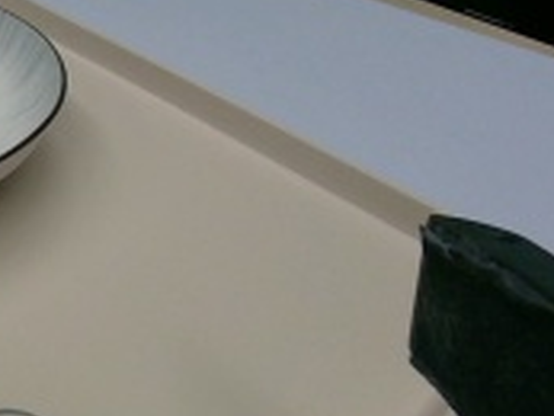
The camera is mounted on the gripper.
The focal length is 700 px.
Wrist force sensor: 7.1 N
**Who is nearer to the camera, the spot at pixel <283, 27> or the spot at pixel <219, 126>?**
That would be the spot at pixel <219, 126>.

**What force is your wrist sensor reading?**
My wrist force sensor reads 7.1 N.

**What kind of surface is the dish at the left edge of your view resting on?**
It is resting on a smooth beige surface.

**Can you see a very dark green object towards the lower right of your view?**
Yes, there is a very dark green object towards the lower right.

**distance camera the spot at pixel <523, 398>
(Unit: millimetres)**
It's about 84 millimetres away.

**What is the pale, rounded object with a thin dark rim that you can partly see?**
It looks like a bowl or similar dish.

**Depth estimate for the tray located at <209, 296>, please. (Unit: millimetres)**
It's roughly 221 millimetres from the lens.

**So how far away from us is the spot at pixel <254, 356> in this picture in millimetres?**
I'd say 205 millimetres.

